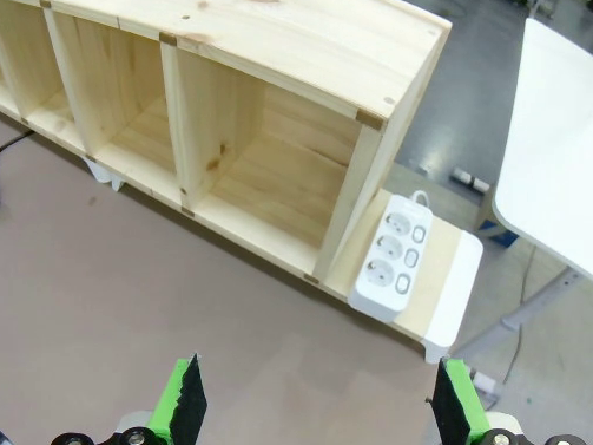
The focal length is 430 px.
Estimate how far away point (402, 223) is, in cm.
57.6
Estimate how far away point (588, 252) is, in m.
0.75
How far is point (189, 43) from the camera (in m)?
0.33
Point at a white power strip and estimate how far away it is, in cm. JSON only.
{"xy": [380, 295], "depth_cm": 51.0}
